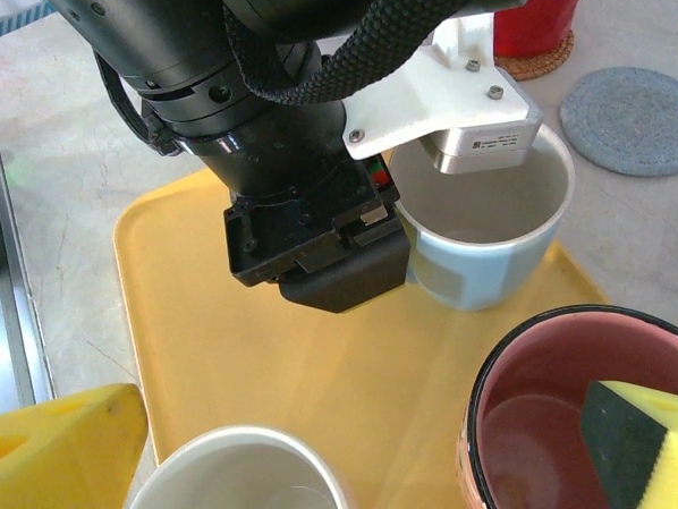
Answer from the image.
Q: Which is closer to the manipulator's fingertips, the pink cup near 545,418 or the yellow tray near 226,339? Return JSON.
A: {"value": "pink cup"}
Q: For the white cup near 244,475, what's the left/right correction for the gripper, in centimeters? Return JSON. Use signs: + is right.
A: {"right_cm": -5}
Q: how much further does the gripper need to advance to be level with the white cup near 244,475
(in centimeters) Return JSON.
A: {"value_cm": 6}
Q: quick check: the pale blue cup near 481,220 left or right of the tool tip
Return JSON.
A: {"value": "right"}
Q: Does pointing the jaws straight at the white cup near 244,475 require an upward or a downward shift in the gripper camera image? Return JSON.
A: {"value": "down"}
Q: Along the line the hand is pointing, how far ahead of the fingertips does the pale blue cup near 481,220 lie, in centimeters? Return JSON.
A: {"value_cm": 18}
